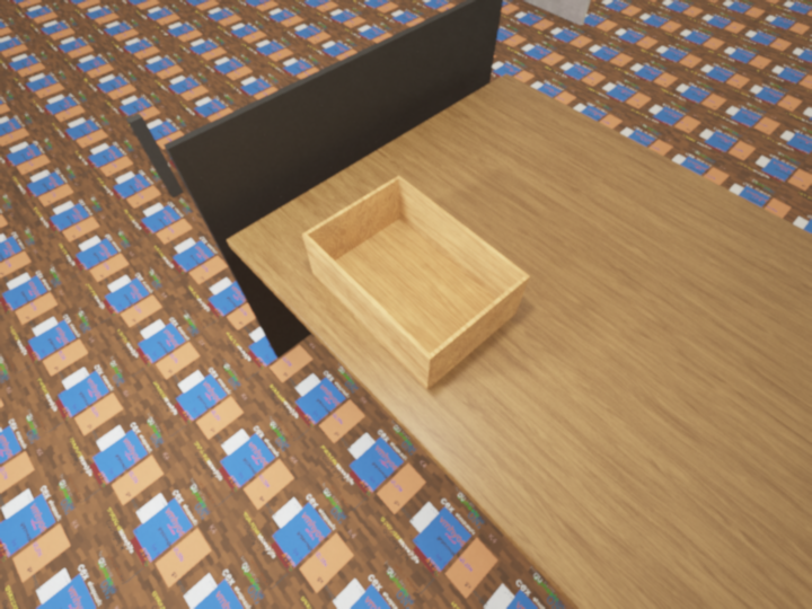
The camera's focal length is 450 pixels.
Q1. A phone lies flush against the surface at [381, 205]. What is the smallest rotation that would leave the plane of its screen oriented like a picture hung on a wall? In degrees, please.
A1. ~0 degrees.

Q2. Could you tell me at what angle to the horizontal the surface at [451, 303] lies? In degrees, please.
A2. ~0 degrees.

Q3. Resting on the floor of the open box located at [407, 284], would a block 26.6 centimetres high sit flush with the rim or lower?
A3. No.

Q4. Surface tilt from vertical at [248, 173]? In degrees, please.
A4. ~0 degrees.

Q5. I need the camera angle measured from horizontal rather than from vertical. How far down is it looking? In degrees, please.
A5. ~57 degrees.

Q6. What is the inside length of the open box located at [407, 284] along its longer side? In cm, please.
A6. ~38.1 centimetres.

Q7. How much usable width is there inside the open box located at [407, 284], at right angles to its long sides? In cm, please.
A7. ~26.0 centimetres.

